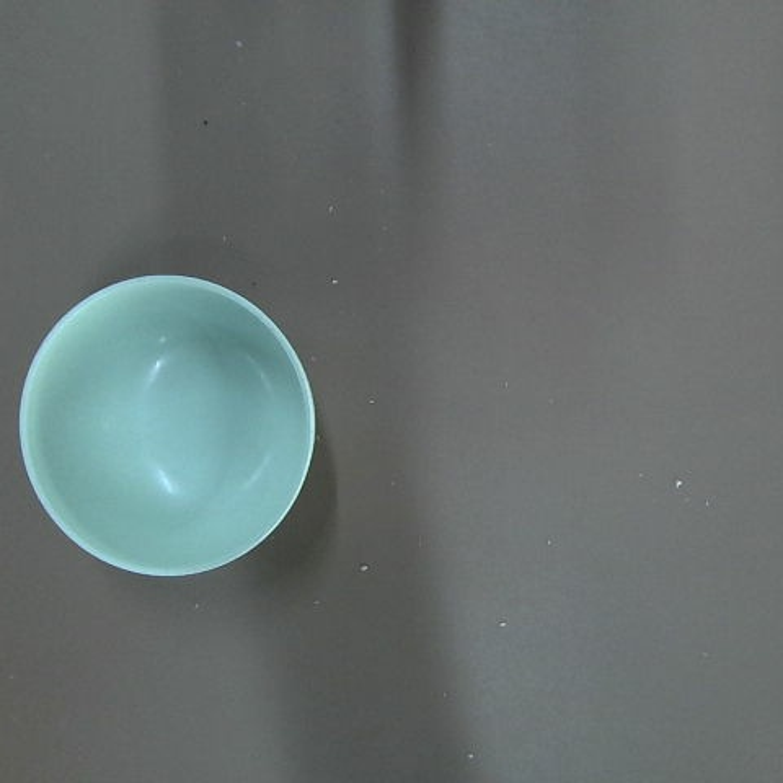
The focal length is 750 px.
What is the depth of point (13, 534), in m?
0.402
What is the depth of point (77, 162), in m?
0.392
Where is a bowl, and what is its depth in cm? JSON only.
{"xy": [168, 411], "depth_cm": 38.7}
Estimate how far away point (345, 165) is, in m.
0.385
